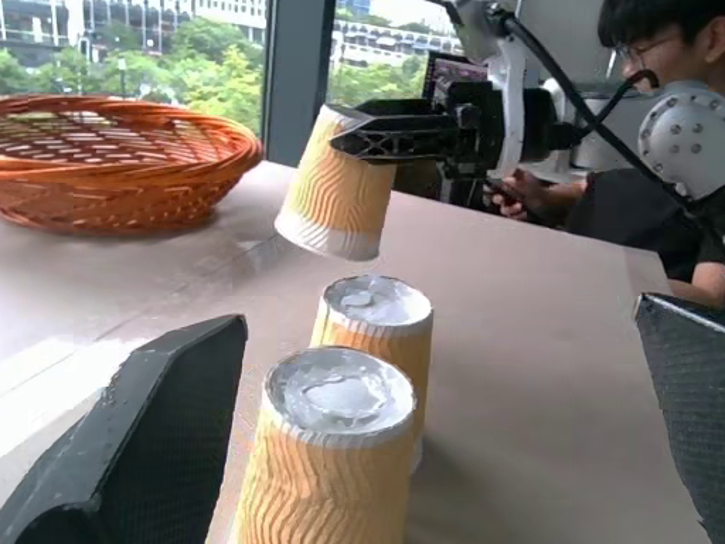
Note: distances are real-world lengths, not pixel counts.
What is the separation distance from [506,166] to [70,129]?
46.4 cm

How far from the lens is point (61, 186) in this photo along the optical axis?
0.43 metres

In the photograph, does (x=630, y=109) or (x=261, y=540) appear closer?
(x=261, y=540)

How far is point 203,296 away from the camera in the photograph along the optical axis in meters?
0.41

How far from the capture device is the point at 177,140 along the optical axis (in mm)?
614

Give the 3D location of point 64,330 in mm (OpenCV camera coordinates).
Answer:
(-183, 36, 349)

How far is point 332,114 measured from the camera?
324 millimetres

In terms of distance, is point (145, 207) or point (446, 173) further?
point (145, 207)

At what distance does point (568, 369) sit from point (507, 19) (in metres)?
0.23

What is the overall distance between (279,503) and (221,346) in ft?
0.38

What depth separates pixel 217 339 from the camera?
89mm

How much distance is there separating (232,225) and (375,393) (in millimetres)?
375

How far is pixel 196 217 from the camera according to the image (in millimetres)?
518

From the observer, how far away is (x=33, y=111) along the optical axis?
0.57 m

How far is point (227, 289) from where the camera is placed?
1.397 ft

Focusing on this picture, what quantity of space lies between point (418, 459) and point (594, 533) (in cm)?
9.2

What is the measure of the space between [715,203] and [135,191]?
1.344ft

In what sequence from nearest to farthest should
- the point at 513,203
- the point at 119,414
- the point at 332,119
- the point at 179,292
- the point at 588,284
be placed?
1. the point at 119,414
2. the point at 332,119
3. the point at 179,292
4. the point at 588,284
5. the point at 513,203

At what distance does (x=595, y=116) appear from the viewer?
327 millimetres

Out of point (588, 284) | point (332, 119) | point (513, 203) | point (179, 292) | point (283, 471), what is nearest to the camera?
point (283, 471)

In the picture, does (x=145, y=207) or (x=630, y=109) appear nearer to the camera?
(x=630, y=109)

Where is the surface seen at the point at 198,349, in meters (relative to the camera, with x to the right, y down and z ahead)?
(-0.024, 0.011, 0.082)

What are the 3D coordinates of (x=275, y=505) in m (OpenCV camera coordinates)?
(-0.030, 0.079, 0.187)
